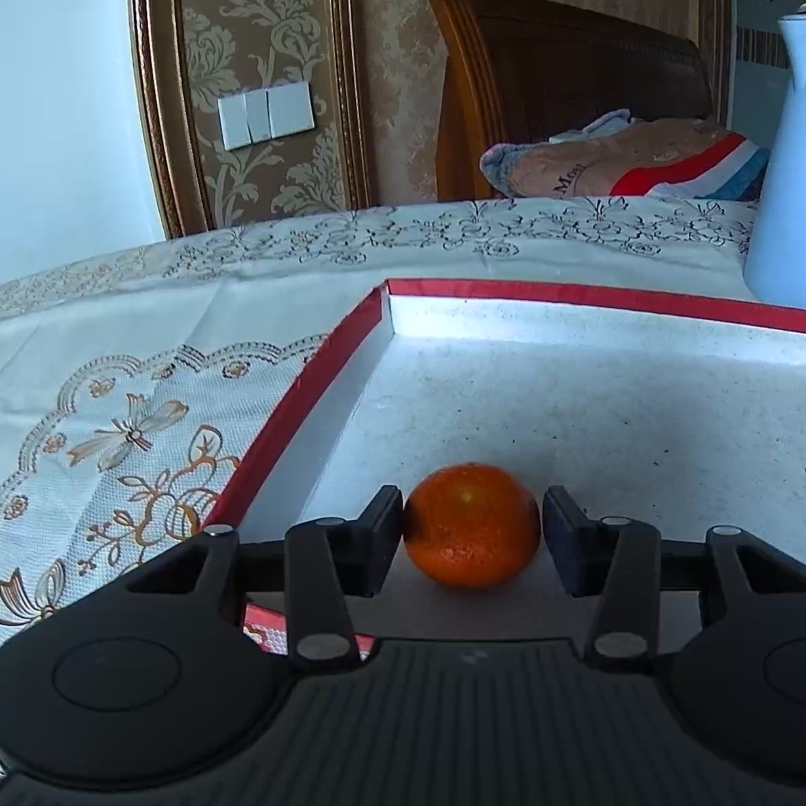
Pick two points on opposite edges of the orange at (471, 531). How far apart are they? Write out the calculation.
True span ≈ 4.0 cm
Opposite edges: (471, 463), (471, 589)
Apparent span = 589 − 463 = 126 px
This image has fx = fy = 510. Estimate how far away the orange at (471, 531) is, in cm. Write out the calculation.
Distance from the camera = focal length × true span ÷ apparent span = 510 × 4.0 ÷ 126 = 16.2 cm
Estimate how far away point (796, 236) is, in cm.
28.7
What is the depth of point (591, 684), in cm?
5.2
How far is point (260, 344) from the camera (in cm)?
29.4
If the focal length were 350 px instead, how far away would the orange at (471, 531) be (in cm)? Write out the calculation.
Distance from the camera = focal length × true span ÷ apparent span = 350 × 4.0 ÷ 126 = 11.1 cm
